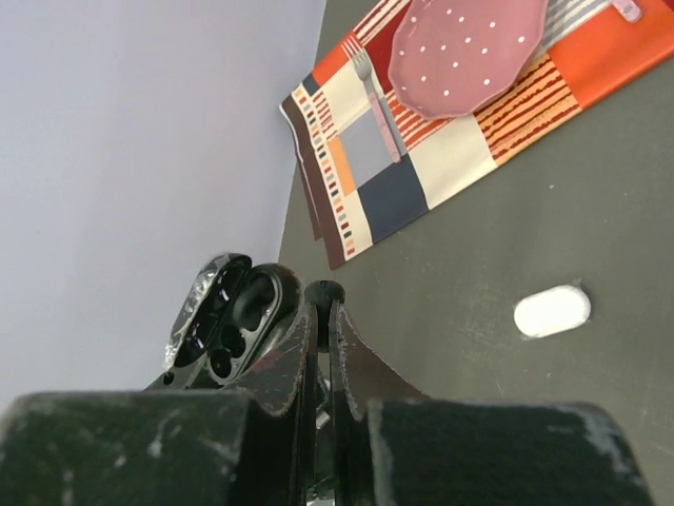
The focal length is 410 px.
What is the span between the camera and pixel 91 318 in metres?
0.555

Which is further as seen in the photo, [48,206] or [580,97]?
[48,206]

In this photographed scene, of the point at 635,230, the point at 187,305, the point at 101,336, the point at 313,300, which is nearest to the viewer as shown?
the point at 313,300

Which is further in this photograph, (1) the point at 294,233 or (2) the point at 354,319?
(1) the point at 294,233

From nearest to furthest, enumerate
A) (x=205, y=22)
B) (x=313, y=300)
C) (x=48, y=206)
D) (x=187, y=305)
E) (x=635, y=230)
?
(x=313, y=300) < (x=187, y=305) < (x=635, y=230) < (x=48, y=206) < (x=205, y=22)

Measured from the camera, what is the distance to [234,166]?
0.674 m

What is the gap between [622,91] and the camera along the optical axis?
37.9 centimetres

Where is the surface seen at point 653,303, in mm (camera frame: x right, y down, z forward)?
(268, 39, 346)

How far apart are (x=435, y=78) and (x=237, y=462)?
547 millimetres

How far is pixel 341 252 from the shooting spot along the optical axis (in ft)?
1.944

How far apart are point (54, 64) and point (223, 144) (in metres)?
0.237

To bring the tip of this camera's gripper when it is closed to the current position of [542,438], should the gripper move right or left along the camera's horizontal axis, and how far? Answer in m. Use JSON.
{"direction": "right", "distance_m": 0.020}

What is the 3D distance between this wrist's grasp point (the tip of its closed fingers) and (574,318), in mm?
311

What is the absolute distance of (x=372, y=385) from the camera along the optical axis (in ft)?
0.259

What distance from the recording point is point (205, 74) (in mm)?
617

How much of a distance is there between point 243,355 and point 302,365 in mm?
110

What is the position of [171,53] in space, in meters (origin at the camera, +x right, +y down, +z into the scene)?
(-0.234, -0.287, 0.577)

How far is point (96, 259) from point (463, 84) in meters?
0.518

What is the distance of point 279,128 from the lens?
724mm

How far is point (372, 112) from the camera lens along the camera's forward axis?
0.583m

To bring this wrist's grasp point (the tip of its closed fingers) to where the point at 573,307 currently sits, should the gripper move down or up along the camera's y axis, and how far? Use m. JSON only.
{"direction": "down", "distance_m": 0.026}

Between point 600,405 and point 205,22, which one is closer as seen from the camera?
point 600,405

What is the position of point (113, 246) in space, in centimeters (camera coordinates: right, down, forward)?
(-30.6, -1.4, 56.1)

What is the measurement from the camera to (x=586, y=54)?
0.398 meters

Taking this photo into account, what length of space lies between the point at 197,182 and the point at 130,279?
0.174m

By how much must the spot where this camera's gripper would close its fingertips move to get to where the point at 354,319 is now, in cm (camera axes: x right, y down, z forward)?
(2.8, 6.6, 41.6)

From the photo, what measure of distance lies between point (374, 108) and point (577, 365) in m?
0.406
